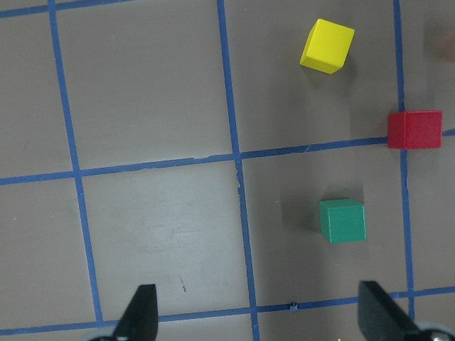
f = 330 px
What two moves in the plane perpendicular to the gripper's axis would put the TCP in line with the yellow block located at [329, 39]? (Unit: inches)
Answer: The in-plane displacement from the gripper axis to the yellow block located at [329, 39] amounts to 4 inches to the right and 8 inches up.
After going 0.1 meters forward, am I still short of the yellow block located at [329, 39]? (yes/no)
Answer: Yes.
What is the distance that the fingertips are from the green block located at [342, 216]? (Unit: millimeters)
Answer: Around 305 millimeters to the green block located at [342, 216].
